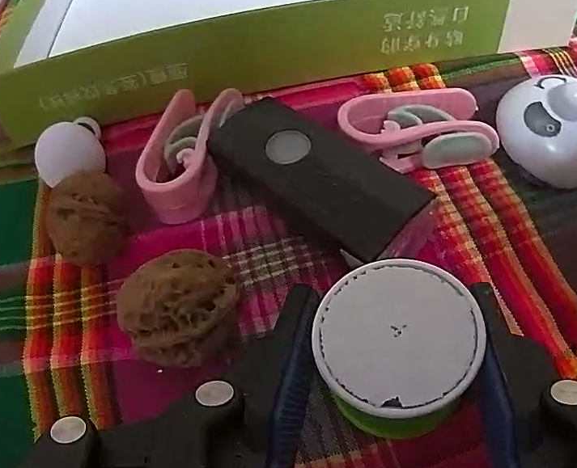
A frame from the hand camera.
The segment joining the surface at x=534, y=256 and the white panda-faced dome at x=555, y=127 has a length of 41 millimetres.
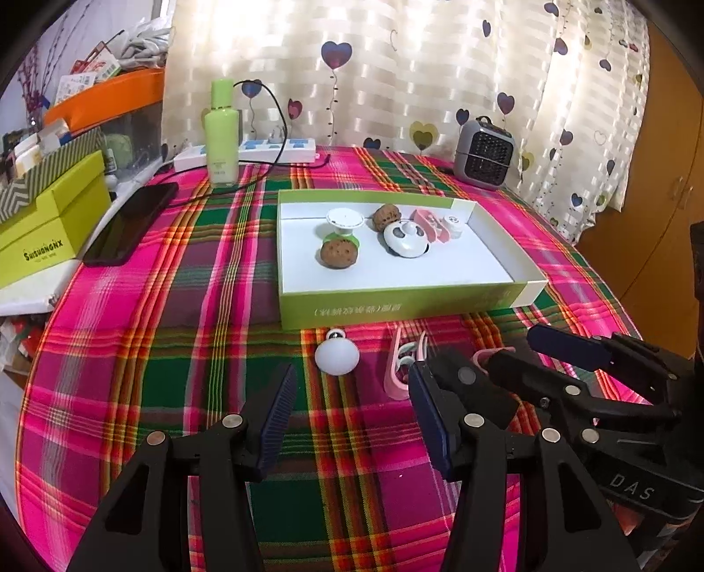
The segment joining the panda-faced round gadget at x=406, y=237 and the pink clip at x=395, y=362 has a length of 132 millimetres.
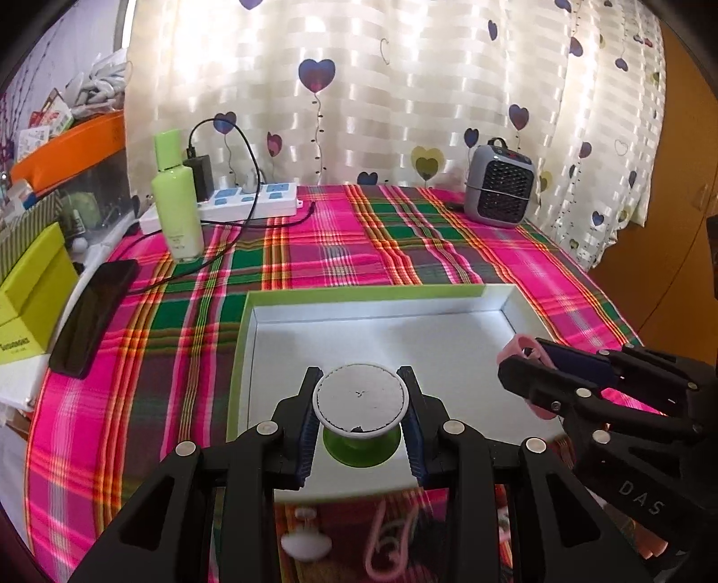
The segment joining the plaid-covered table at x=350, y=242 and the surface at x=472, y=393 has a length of 218 millimetres.
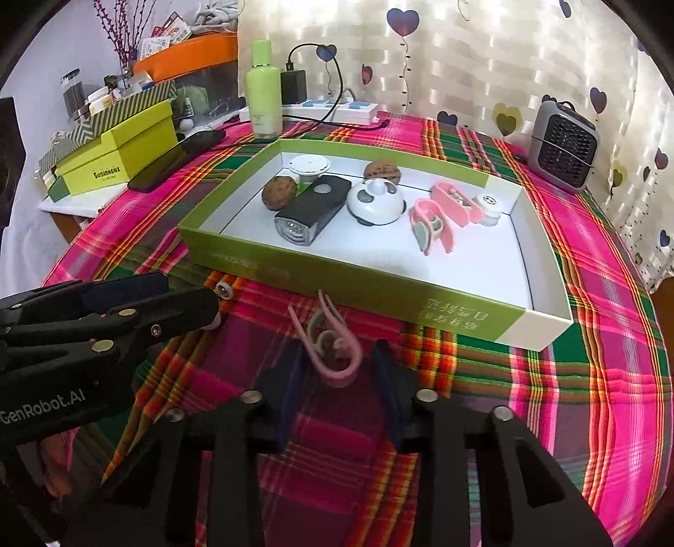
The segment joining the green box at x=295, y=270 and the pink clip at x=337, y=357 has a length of 50 millimetres.
